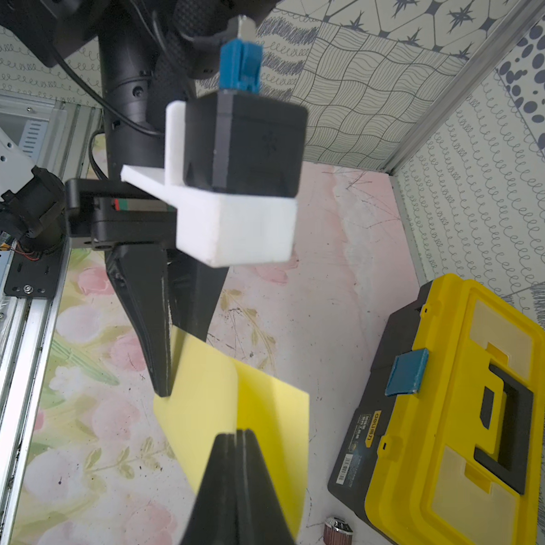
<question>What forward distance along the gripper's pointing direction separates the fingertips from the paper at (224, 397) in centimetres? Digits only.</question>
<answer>2</answer>
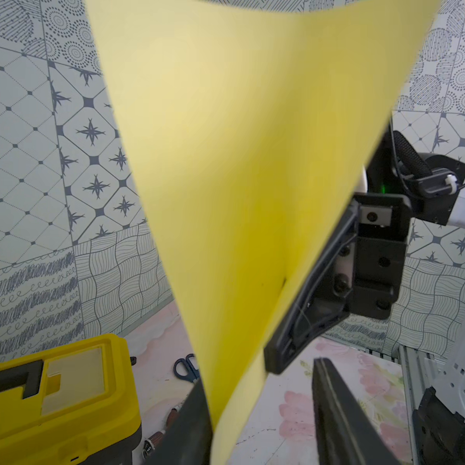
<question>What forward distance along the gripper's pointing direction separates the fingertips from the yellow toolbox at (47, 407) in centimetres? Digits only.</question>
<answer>14</answer>
